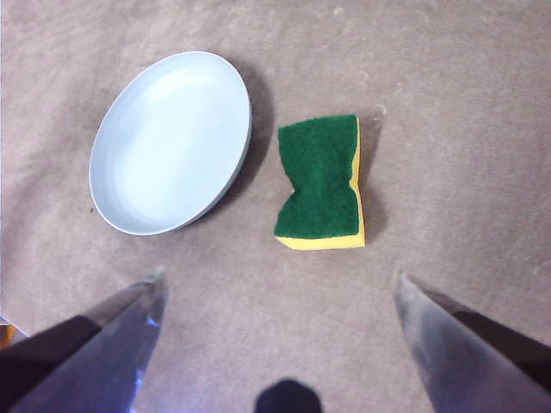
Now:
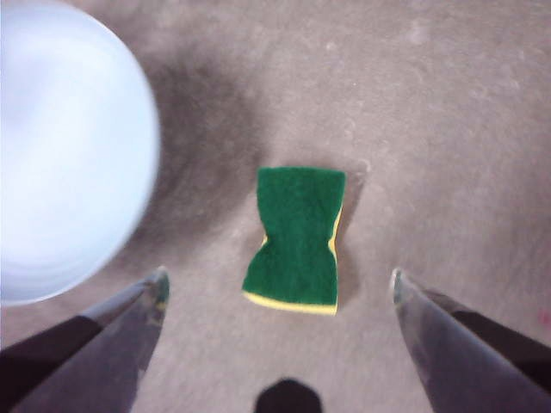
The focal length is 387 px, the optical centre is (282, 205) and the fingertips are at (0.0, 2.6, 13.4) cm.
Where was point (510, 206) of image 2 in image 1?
[532, 115]
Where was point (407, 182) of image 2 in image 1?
[424, 116]
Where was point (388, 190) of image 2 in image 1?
[406, 127]
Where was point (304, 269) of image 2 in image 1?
[325, 206]
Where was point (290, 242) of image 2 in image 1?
[311, 185]
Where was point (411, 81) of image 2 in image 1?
[418, 22]
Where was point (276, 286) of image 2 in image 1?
[303, 226]
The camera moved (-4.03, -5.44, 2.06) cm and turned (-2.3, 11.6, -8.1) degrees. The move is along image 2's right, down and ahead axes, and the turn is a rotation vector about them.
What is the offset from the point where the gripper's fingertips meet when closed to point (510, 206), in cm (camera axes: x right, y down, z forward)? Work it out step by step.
Same point in image 1: (532, 115)
Lens distortion: small
Corrected for the turn = (532, 115) rotated by (2.3, -11.6, 8.1) degrees = (444, 136)
Shift in y = 136 − 206 = -70 px
Pixels from centre = 136 − 205 = -69 px
Depth = (focal length × move down − pixels from centre × move ahead) ÷ shift = (387 × (-5.44) − (-69) × 2.06) ÷ (-70) = (-2105.28 − (-142.14)) ÷ (-70) = -1963.14 ÷ (-70) = 28.0 cm
Right of the camera ≈ 16.3 cm
Down from the camera ≈ 0.0 cm
From the fingertips = (right, down, depth) − fingertips = (16.3, 0.0, 28.0) − (0.0, 2.6, 13.4) = (16.3, -2.6, 14.6) cm
Would closing now pinch that exact spot? no
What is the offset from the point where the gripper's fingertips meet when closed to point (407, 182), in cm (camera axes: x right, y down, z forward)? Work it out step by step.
Same point in image 1: (424, 116)
Lens distortion: small
Corrected for the turn = (424, 116) rotated by (2.3, -11.6, 8.1) degrees = (353, 119)
Shift in y = 119 − 182 = -63 px
Pixels from centre = 119 − 205 = -86 px
Depth = (focal length × move down − pixels from centre × move ahead) ÷ shift = (387 × (-5.44) − (-86) × 2.06) ÷ (-63) = (-2105.28 − (-177.16)) ÷ (-63) = -1928.12 ÷ (-63) = 30.6 cm
Right of the camera = (x − centre x) × depth ÷ focal length = (407 − 282) × 30.6 ÷ 387 = 9.9 cm
Down from the camera = (y − centre y) × depth ÷ focal length = (182 − 205) × 30.6 ÷ 387 = -1.8 cm
From the fingertips = (right, down, depth) − fingertips = (9.9, -1.8, 30.6) − (0.0, 2.6, 13.4) = (9.9, -4.4, 17.2) cm
Would closing now pinch that exact spot? no
